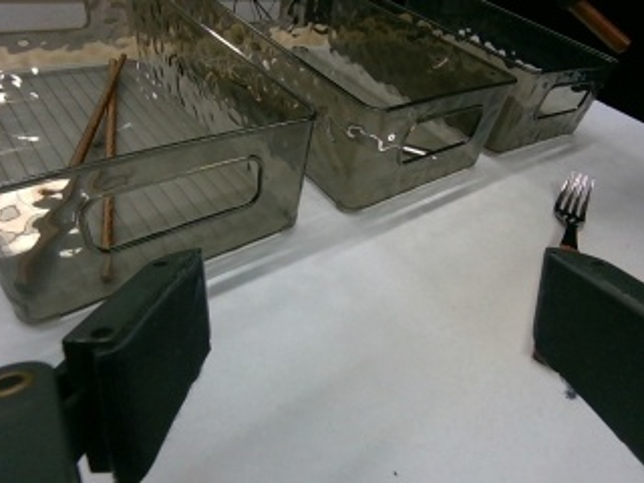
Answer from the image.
**Question:** What distance separates the fork @ (570,204) from the camera? Roughly is fine. Say it as you would aloud.
**Answer:** three hundred forty-one millimetres

**Question:** What distance separates the spot at (626,129) from the camera? Roughly is fine. Say it as you would aloud.
**Answer:** four hundred ninety-two millimetres

**Question:** What distance separates the spot at (286,264) from the camera? Roughly is fine. Say it as you would aloud.
**Answer:** two hundred fifty millimetres

**Question:** What distance separates the spot at (590,93) from the camera? Roughly is fine. Say it as you would aloud.
**Answer:** four hundred fourteen millimetres

**Question:** What distance separates the spot at (556,23) from the camera? Roughly is fine. Say it as you would aloud.
**Answer:** six hundred sixteen millimetres

**Question:** What distance separates the spot at (481,341) from the camera? Roughly is fine. Say it as you would aloud.
**Answer:** two hundred thirty-two millimetres

**Question:** the depth at the spot at (359,294)? Roughly is fine. Say it as you would aloud.
**Answer:** two hundred forty-two millimetres

**Question:** What depth would a depth sensor at the camera report for the spot at (244,258)? Roughly is fine. Say it as you would aloud.
**Answer:** two hundred forty-eight millimetres

